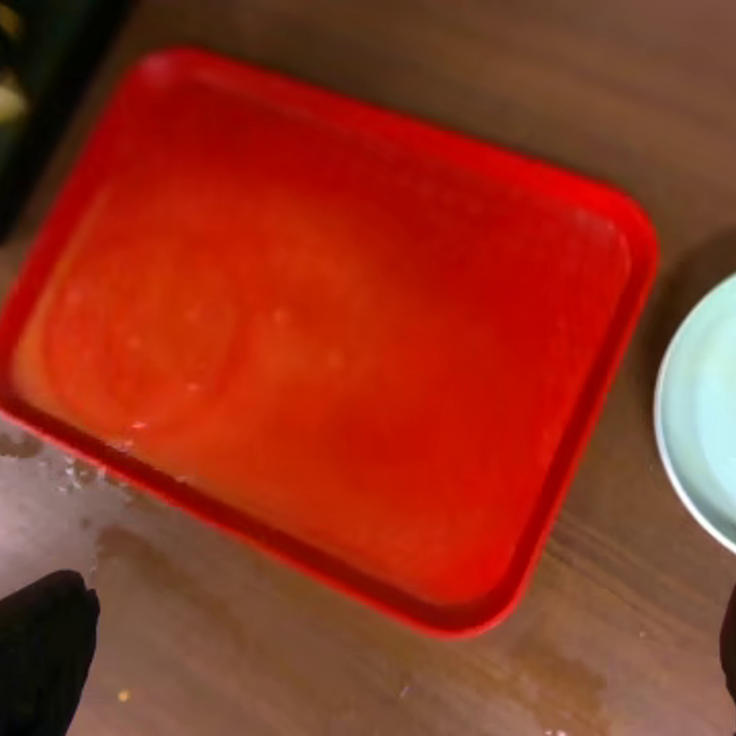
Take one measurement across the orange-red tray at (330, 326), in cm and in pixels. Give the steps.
Physical size ~ 30.8 cm
Edges: (224, 527), (421, 123)
Size in pixels = sqrt((421 - 224)**2 + (527 - 123)**2) = 449 px
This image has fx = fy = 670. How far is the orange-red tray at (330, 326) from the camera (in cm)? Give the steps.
Distance = focal length * physical size / size in pixels = 670 * 30.8 / 449 = 46.0 cm
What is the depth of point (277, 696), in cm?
41.7
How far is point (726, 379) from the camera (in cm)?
40.2
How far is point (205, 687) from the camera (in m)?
0.42
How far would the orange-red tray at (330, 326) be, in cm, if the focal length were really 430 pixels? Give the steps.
Distance = focal length * physical size / size in pixels = 430 * 30.8 / 449 = 29.5 cm
